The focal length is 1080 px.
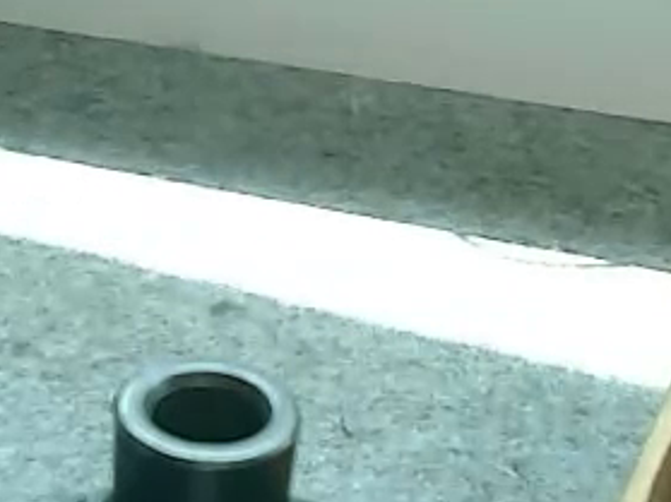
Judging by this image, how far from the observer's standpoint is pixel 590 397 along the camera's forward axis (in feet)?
1.048

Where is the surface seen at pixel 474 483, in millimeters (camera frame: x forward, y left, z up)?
(287, -37, -62)

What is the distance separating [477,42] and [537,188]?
0.087 metres

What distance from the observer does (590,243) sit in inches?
15.18

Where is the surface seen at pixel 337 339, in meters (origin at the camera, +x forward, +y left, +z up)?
(0.333, -0.001, -0.027)

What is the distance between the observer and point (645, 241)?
389 millimetres

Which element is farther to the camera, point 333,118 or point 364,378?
point 333,118

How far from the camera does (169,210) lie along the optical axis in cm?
38.8

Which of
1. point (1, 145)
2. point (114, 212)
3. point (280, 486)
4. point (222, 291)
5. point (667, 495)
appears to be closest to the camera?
point (280, 486)

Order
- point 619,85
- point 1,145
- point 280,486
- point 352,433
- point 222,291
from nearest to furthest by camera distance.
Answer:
point 280,486 → point 352,433 → point 222,291 → point 1,145 → point 619,85

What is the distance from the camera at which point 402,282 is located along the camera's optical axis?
0.360 metres

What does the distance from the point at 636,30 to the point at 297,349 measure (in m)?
0.216

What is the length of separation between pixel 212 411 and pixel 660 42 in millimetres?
376

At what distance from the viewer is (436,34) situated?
47.2 centimetres

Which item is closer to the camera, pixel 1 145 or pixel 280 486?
pixel 280 486

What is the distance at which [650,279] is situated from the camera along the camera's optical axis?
1.212ft

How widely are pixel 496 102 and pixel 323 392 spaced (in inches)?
7.92

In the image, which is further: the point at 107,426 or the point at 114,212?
the point at 114,212

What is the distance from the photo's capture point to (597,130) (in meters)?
0.454

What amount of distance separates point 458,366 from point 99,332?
110 millimetres

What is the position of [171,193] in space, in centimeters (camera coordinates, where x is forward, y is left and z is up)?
(39.8, 6.0, 2.1)

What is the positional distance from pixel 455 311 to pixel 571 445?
0.064 metres

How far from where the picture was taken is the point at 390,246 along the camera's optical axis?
37.7cm
